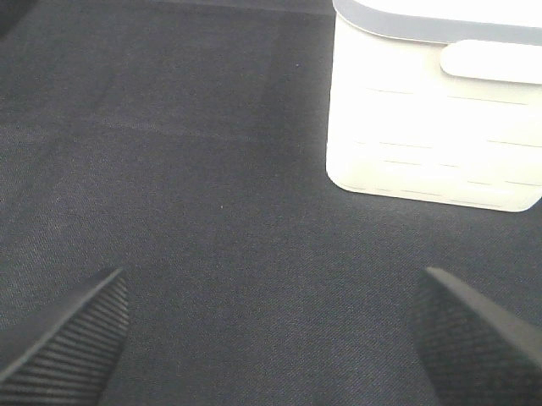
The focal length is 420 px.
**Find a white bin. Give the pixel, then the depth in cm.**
<436, 110>, 33 cm

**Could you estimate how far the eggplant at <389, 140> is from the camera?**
I don't see an eggplant.

